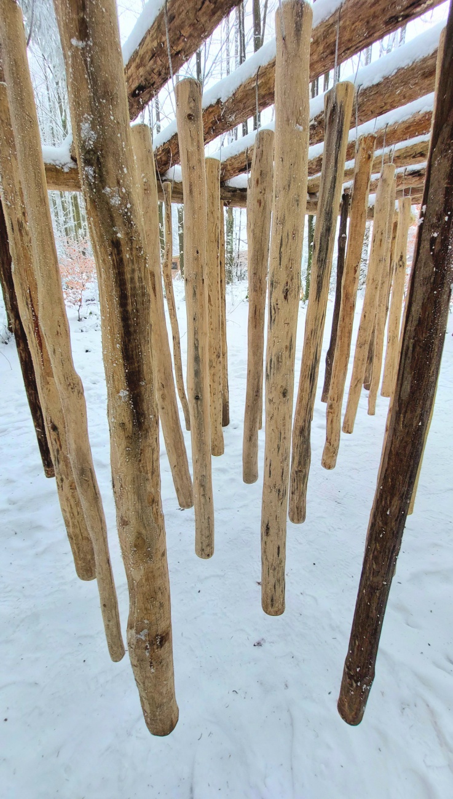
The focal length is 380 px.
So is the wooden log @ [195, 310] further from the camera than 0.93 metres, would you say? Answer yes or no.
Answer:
Yes
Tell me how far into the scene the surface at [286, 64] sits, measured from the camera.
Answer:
1.01 metres
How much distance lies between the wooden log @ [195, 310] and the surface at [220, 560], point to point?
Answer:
1.03 metres
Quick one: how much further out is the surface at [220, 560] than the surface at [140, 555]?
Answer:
0.64 metres
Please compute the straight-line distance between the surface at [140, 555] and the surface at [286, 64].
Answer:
1.34 metres
